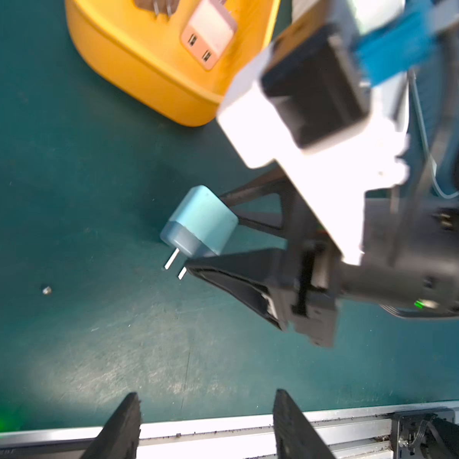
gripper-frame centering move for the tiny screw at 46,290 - Left 12 cm, down 3 cm.
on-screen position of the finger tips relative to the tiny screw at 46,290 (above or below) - Below.
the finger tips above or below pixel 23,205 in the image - Below.
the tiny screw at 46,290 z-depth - 19 cm.
